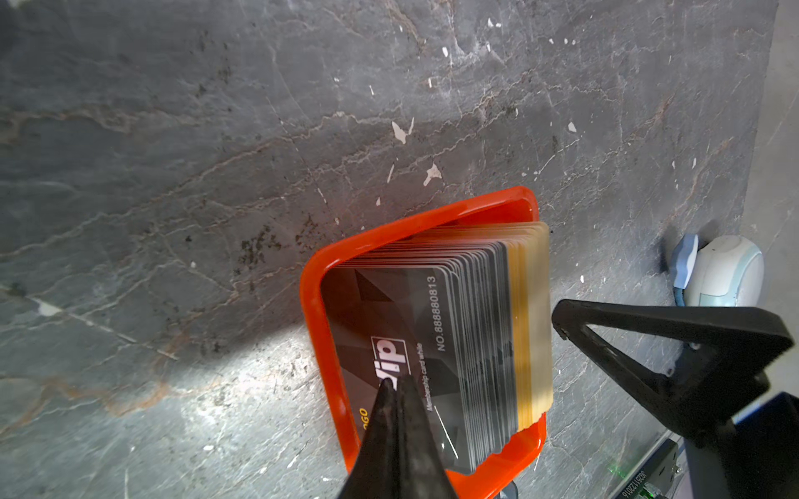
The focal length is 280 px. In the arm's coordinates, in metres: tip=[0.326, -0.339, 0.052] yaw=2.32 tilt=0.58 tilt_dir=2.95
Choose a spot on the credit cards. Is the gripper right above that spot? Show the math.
Credit cards: at (454, 346)
Where the gripper would land: (371, 364)
Error right in the picture ≈ 0.020 m
Error up in the picture ≈ 0.014 m
Picture right, in the arm's axes = (cos(yaw), sin(yaw)) = (cos(2.32), sin(2.32)) = (-0.681, 0.732)
Picture up, in the arm's axes = (-sin(yaw), cos(yaw)) = (-0.732, -0.681)
Move = error right * picture right + error up * picture up = 0.020 * (-0.681, 0.732) + 0.014 * (-0.732, -0.681) = (-0.024, 0.005) m
Goal = tip + move = (0.326, -0.339) + (-0.024, 0.005) = (0.302, -0.334) m
Length of the move = sqrt((-0.024)^2 + 0.005^2) = 0.025 m
Lined up (within 0.02 m)? 0.025 >= 0.02, so no
